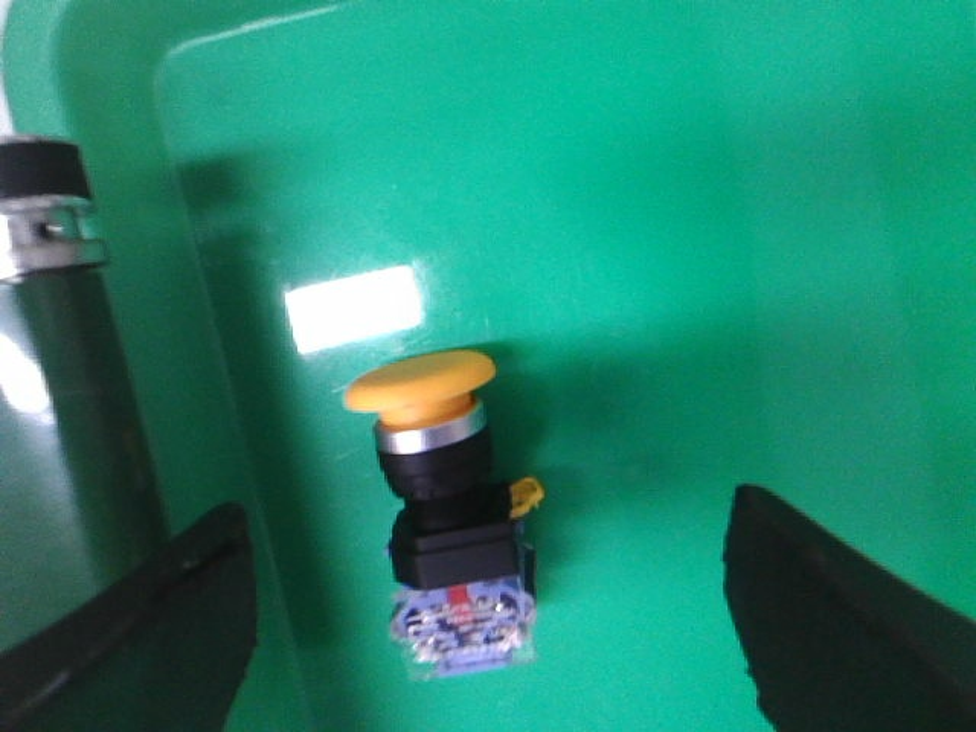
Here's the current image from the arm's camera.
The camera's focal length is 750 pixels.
- Which way to the button at (439, 488) from the tool tip, left or right?
- left
- Is the tool tip left of the metal clamp at (55, 241)?
- no
- Is the green bin at (641, 229) within a radius of 8 inches around the gripper fingertips?
- yes
